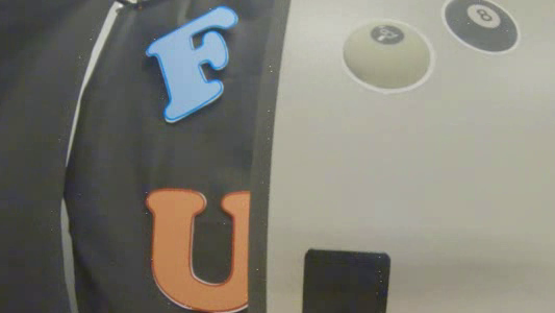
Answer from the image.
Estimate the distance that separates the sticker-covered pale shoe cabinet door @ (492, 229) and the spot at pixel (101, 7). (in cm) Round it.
Around 143 cm
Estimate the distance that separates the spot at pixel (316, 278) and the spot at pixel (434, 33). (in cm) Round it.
Around 16 cm
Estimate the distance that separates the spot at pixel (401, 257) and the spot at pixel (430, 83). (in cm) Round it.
Around 10 cm
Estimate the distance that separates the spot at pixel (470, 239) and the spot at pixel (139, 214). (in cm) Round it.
Around 89 cm
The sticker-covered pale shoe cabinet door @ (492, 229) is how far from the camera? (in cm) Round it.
Around 14 cm
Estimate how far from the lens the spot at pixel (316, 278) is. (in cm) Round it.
Around 12 cm
